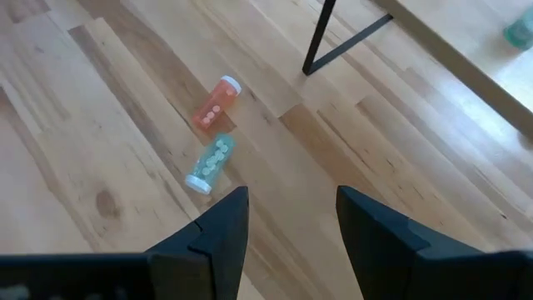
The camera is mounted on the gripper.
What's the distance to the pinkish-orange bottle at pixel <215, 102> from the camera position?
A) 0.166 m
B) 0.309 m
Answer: B
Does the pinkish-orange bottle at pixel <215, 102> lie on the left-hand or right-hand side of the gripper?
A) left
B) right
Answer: A
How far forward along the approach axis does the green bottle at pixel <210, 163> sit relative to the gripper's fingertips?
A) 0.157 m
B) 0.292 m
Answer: A
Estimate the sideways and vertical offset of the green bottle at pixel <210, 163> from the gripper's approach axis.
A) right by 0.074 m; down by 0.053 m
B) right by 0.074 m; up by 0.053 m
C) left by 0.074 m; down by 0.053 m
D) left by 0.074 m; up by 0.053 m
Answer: C
